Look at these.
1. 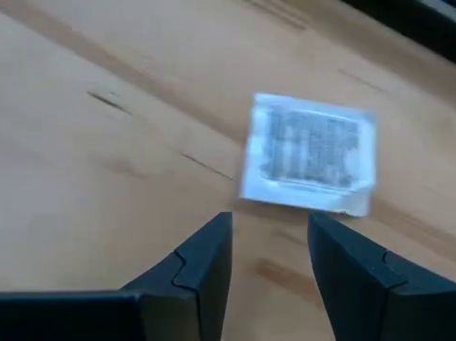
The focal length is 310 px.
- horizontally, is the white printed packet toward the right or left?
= right
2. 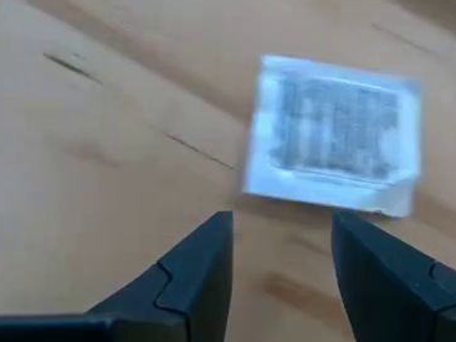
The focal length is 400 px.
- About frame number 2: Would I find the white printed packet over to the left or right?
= right
